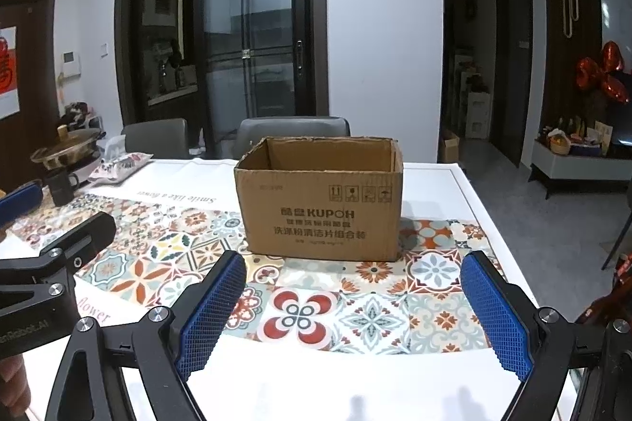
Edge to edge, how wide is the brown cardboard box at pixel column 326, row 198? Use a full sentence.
The real-world width of the brown cardboard box at pixel column 326, row 198 is close to 22.6 centimetres.
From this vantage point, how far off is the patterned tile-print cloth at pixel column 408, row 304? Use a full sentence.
The depth at the patterned tile-print cloth at pixel column 408, row 304 is 34.7 centimetres.
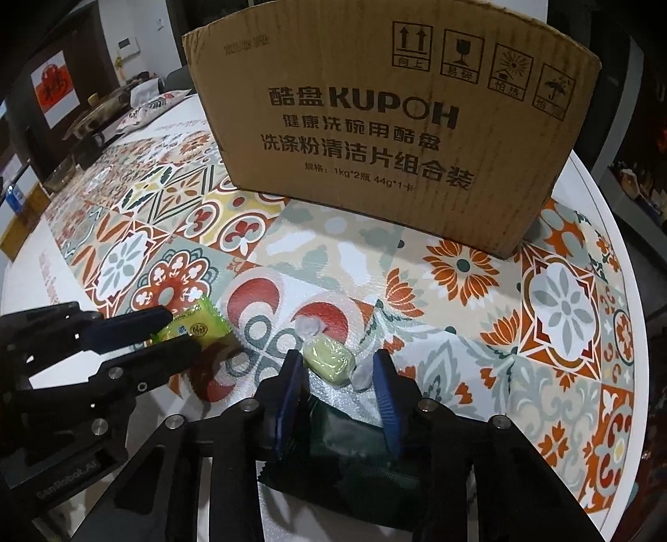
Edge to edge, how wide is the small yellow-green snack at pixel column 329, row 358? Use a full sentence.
The real-world width of the small yellow-green snack at pixel column 329, row 358 is close to 1.9 centimetres.
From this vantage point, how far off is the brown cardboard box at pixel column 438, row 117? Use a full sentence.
The depth at the brown cardboard box at pixel column 438, row 117 is 9.4 centimetres.
